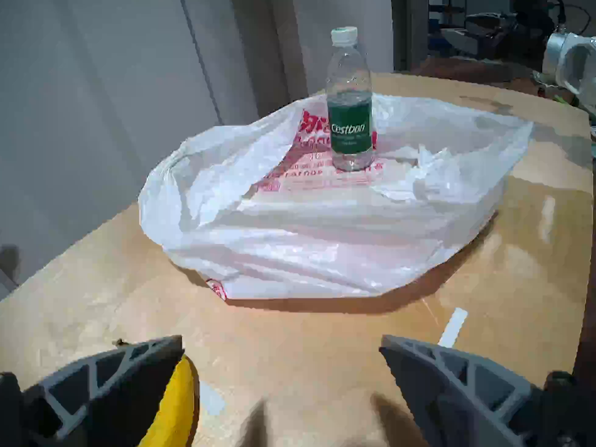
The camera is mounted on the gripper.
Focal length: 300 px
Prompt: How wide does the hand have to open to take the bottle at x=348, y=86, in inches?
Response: It's about 2.3 in across.

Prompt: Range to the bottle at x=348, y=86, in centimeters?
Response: I'd say 35.3 cm.

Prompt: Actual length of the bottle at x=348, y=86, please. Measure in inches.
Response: around 7.2 in

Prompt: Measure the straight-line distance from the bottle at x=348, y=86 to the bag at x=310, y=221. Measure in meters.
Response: approx 0.227 m

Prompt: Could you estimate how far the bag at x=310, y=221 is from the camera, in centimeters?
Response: It's roughly 23.3 cm from the lens.

